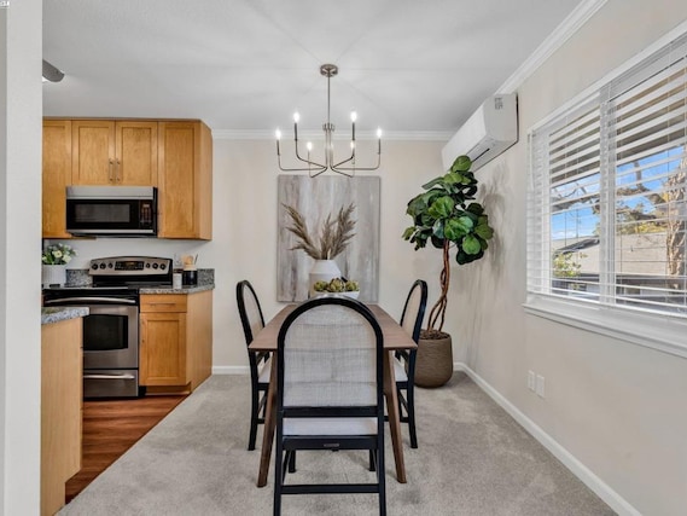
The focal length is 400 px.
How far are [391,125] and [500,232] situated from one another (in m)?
1.47

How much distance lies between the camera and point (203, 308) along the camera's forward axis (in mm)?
3824

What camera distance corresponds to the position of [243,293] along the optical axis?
2.37 metres

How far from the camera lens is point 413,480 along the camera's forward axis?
2.03m

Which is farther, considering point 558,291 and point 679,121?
point 558,291

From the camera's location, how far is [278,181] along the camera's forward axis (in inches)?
158

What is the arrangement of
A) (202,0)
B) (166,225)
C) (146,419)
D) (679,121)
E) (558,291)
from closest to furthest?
(679,121)
(202,0)
(558,291)
(146,419)
(166,225)

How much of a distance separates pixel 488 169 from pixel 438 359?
169 centimetres

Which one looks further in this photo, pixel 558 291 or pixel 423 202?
pixel 423 202

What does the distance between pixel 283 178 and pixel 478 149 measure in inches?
74.2

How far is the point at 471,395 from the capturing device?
3.29 meters

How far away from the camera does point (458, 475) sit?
2.08m

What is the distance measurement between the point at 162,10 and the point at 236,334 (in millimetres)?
2816

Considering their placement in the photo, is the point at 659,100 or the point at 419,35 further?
the point at 419,35

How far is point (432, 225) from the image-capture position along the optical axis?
328 centimetres

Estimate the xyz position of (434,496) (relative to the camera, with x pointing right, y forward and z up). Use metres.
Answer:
(0.43, 1.90, -1.14)

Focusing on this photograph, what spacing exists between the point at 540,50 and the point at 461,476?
8.22ft

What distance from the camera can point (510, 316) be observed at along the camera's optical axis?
295 centimetres

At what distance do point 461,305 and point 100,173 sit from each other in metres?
3.66

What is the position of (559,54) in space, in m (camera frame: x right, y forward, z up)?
(1.25, 2.29, 1.17)

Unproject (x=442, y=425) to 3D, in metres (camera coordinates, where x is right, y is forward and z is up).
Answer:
(0.67, 2.68, -1.13)

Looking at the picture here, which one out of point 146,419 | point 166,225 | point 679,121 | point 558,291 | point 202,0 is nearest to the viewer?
point 679,121

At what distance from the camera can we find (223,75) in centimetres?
284
